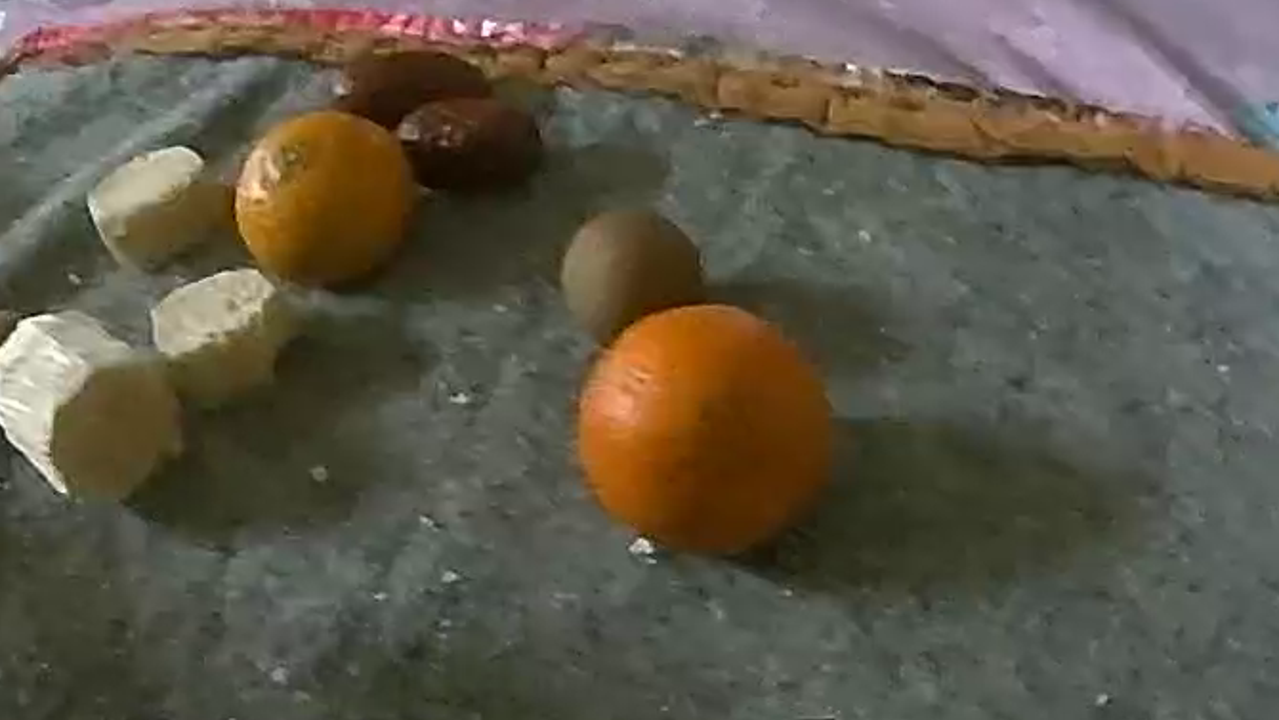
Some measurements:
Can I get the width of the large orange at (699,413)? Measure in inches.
1.4 inches
